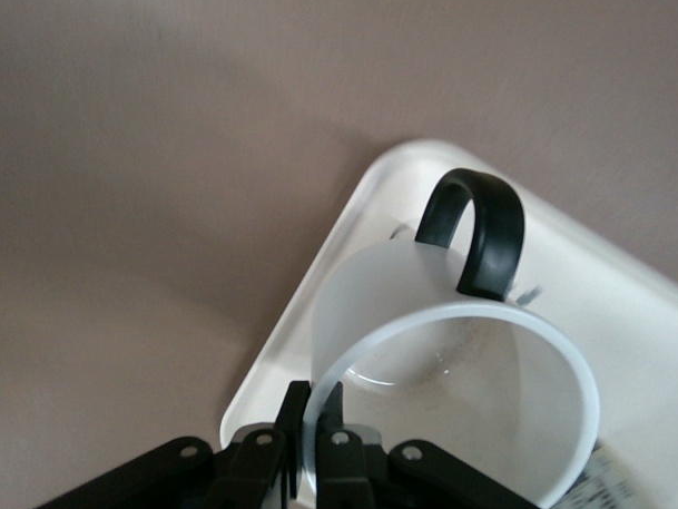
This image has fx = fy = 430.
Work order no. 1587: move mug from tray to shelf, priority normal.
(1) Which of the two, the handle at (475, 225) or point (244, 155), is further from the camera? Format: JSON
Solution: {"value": "point (244, 155)"}
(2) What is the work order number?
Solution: No. 1587
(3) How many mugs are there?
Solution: There is one mug.
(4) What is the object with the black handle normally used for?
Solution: It is normally used for holding drinks.
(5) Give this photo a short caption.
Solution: Gripper at the rim of a white mug on a tray
